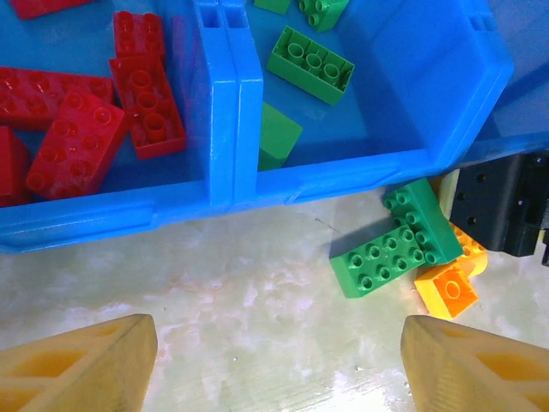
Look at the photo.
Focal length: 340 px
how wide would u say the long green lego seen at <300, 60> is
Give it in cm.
3.7 centimetres
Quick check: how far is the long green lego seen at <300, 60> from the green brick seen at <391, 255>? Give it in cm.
16.2 centimetres
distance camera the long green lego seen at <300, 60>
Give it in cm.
25.9 centimetres
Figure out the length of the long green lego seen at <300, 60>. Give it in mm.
65 millimetres
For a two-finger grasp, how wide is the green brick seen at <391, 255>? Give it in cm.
3.0 centimetres
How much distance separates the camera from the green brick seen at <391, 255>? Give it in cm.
24.3 centimetres
